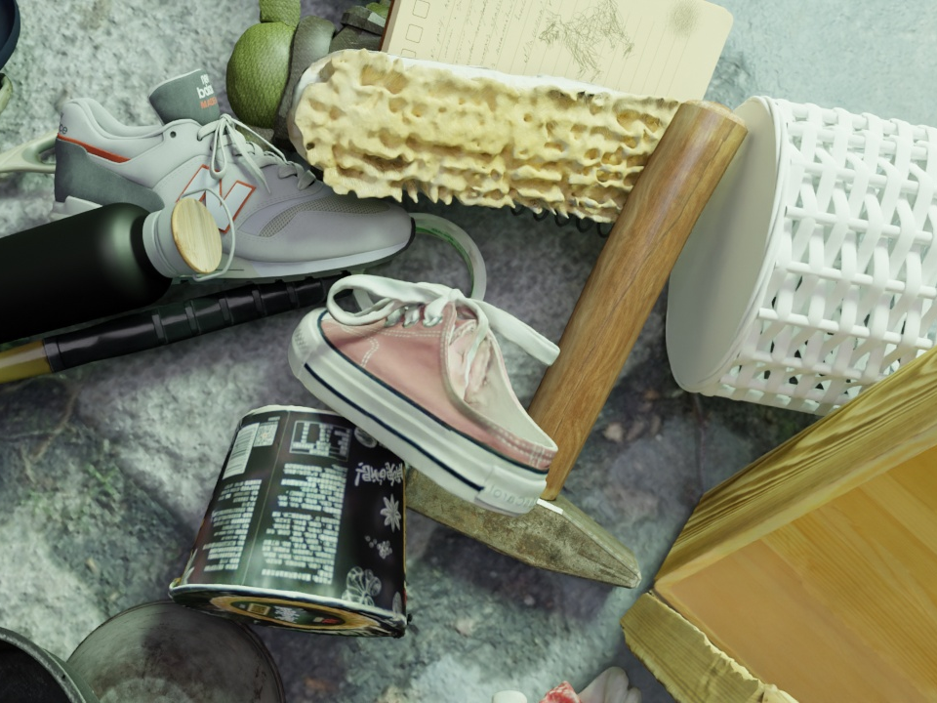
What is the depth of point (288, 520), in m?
0.470
